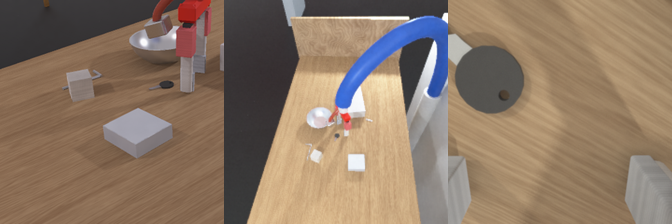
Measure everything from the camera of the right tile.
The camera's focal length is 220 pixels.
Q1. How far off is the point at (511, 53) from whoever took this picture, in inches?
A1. Close to 3 in.

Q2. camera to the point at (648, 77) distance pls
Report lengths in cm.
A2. About 8 cm.

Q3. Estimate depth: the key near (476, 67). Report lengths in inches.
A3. The camera is 3 in from the key near (476, 67).

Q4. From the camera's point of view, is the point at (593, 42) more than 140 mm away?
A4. no

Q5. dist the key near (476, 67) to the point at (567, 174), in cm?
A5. It comes to 5 cm.

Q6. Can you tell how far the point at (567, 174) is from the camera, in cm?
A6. I'd say 9 cm.

